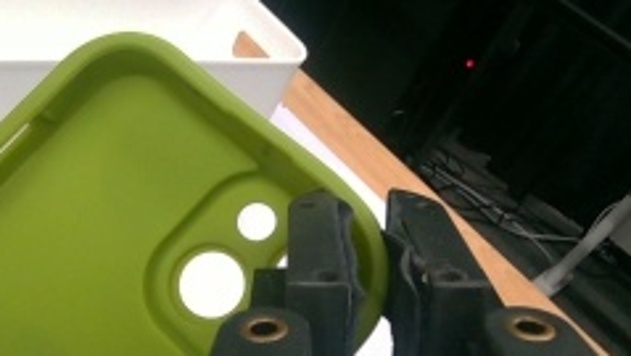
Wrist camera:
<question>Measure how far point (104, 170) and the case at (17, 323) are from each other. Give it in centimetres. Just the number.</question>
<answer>2.9</answer>
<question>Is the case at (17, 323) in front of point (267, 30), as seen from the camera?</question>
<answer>Yes</answer>
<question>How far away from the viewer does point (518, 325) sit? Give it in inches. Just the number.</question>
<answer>2.6</answer>
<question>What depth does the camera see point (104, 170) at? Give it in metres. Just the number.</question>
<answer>0.097</answer>
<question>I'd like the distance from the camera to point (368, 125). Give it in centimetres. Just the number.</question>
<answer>168.6</answer>
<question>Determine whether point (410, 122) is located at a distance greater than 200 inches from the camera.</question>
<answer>No</answer>
